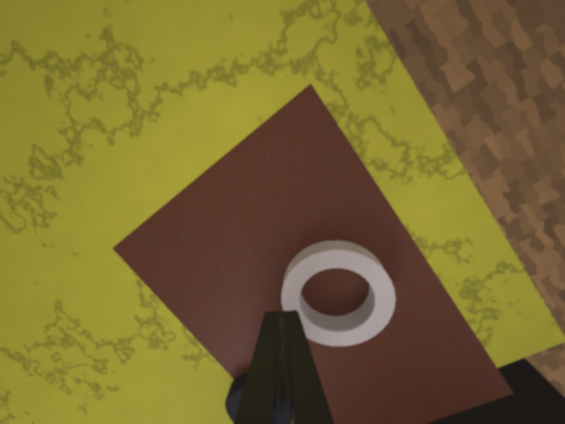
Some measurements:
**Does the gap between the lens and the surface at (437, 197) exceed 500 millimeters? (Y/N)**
N

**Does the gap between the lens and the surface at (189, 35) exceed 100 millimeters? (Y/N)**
Y

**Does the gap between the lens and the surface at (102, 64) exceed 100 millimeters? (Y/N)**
Y

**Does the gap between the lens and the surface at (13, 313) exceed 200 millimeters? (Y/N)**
Y

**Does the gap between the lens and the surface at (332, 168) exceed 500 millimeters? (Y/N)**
N

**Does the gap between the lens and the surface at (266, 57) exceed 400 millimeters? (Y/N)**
N

